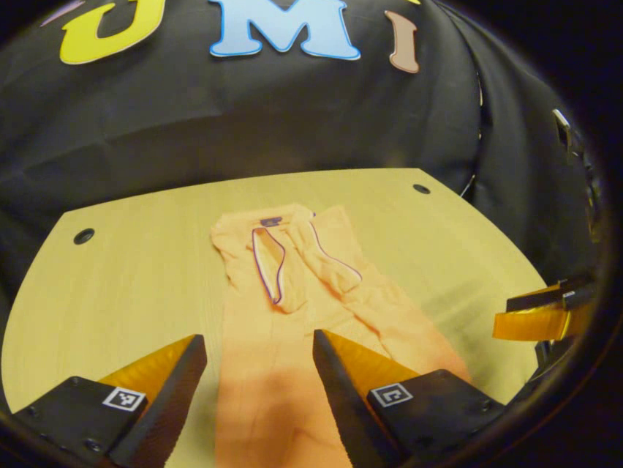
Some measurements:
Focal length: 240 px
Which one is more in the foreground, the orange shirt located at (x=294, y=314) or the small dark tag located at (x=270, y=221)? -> The orange shirt is the nearer one.
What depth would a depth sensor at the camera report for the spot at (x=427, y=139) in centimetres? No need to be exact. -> Roughly 74 cm.
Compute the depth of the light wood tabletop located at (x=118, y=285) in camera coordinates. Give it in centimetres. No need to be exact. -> Roughly 27 cm from the viewpoint.
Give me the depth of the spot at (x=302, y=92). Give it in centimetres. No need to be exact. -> The spot at (x=302, y=92) sits about 51 cm away.
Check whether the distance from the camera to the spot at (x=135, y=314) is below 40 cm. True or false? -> true
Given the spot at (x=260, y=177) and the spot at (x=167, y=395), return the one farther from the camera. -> The farther one is the spot at (x=260, y=177).
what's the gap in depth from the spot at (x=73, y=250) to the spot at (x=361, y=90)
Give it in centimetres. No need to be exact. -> It's 26 cm deeper.
